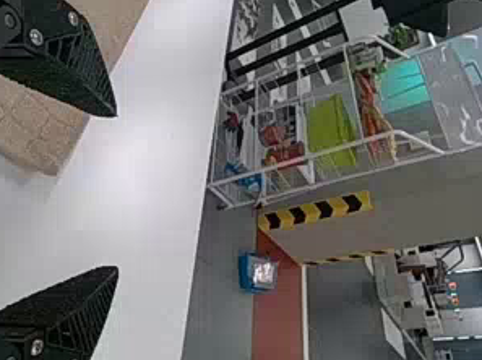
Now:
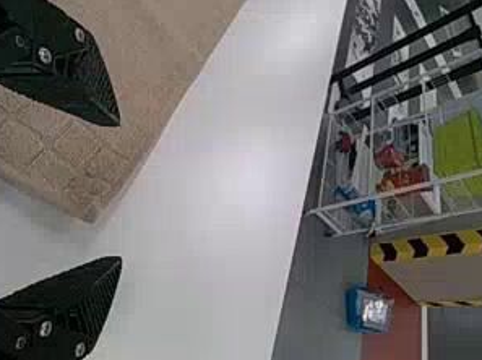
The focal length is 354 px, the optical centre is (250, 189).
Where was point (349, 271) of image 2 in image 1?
[241, 240]
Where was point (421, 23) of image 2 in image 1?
[296, 13]
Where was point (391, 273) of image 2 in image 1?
[276, 239]
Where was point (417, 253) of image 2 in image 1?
[297, 220]
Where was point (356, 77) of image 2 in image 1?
[240, 60]
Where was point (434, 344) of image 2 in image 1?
[312, 297]
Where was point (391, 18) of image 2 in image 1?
[271, 6]
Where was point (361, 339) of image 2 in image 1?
[252, 299]
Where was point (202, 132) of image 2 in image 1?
[124, 106]
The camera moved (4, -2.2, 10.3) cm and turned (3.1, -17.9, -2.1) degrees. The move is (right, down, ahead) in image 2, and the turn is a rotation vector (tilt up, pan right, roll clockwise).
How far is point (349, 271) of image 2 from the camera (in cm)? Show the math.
Match in image 1: (241, 240)
Lens distortion: small
Corrected for the turn = (241, 240) rotated by (-3.1, 17.9, 2.1) degrees = (353, 264)
Parallax in y = 264 − 271 = -7 px, too small to triangulate
Estimated depth ≈ 207.8 cm
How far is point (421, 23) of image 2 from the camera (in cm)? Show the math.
Match in image 1: (296, 13)
Lens distortion: small
Corrected for the turn = (296, 13) rotated by (-3.1, 17.9, 2.1) degrees = (421, 25)
Parallax in y = 25 − 23 = 2 px, too small to triangulate
Estimated depth ≈ 555.4 cm
